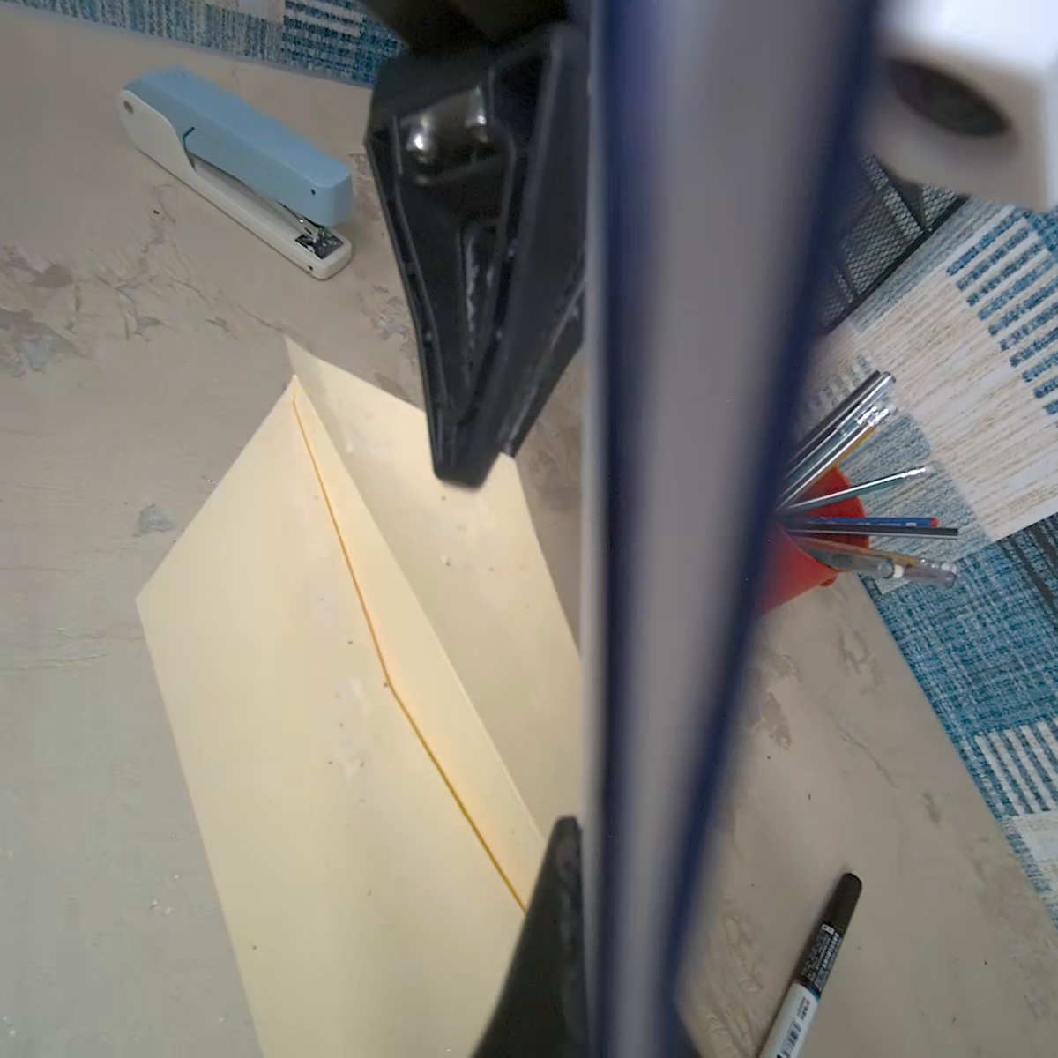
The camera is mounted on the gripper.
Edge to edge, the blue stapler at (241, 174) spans 72mm.
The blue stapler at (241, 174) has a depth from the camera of 396mm.
